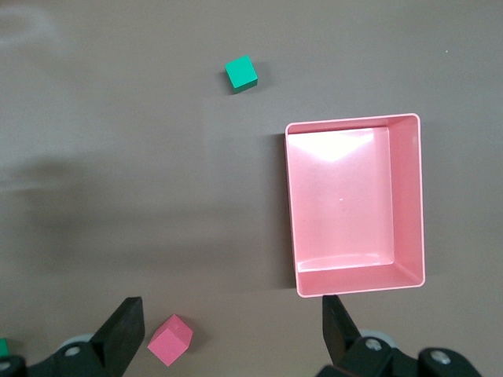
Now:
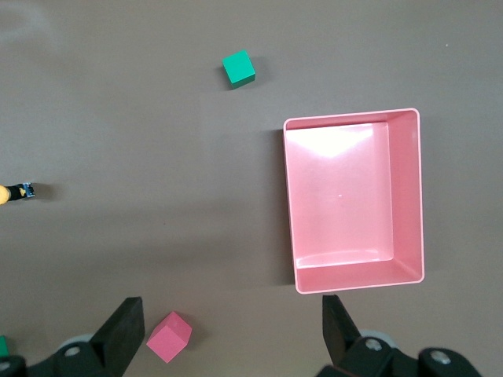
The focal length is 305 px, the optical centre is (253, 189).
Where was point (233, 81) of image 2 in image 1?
[235, 86]
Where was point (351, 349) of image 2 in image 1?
on the gripper
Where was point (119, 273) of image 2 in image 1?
[120, 276]
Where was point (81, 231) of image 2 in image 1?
[83, 233]
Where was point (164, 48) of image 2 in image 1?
[168, 53]
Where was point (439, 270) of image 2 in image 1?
[440, 274]
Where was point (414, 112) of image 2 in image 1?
[415, 117]
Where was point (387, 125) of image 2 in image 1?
[387, 130]
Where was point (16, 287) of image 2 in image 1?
[17, 290]
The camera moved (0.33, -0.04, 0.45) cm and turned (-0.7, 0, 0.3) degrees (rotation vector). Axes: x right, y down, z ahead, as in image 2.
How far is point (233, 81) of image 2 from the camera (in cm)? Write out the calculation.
Match in image 1: (235, 86)
Lens distortion: small
With the camera's turn undone = (235, 86) rotated by (0.7, 0, -0.3) degrees = (234, 82)
Disparity in x = 234 - 233 = 1 px, too small to triangulate
Estimated depth ≈ 57.2 cm
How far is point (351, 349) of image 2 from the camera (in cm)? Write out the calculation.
Match in image 1: it moves with the camera, so can't triangulate
Estimated depth ≈ 10.4 cm
